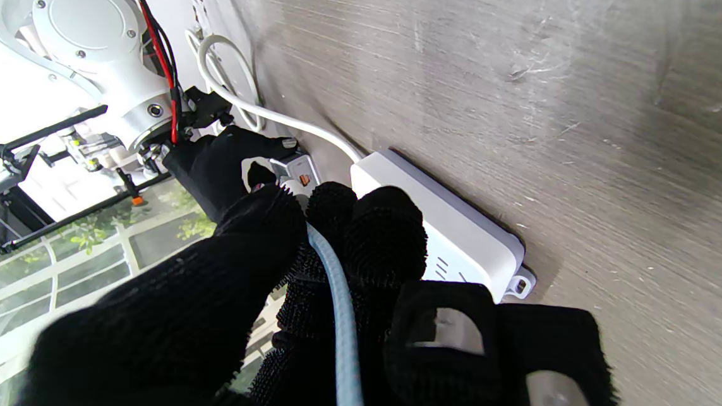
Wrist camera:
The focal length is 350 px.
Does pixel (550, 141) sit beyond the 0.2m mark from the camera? Nope
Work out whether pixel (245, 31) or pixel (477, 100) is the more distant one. Pixel (245, 31)
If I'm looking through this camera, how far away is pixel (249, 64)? 0.361m
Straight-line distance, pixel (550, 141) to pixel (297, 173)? 0.274m
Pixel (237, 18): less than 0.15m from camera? Nope
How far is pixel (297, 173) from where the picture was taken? 0.367m
